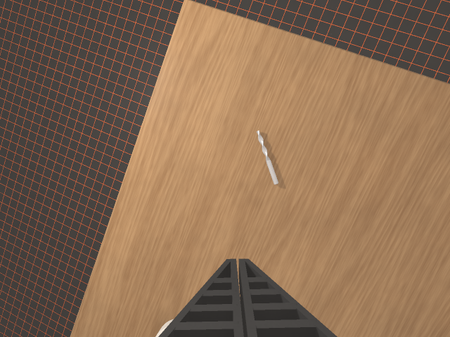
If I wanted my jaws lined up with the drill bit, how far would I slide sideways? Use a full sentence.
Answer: The lateral move that lines the hand up with the drill bit is 5.6 cm to the right.
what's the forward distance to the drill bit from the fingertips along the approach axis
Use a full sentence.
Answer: The forward distance from the fingertips along the gripper's pointing direction to the drill bit is 25.3 cm.
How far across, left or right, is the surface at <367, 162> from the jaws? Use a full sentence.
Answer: The lateral offset of the surface at <367, 162> from the gripper fingertips is 18.1 cm to the right.
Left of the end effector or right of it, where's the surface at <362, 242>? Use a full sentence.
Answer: With respect to the fingers, the surface at <362, 242> is located on the right.
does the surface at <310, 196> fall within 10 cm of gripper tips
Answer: no
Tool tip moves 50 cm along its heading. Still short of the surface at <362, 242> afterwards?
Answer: no
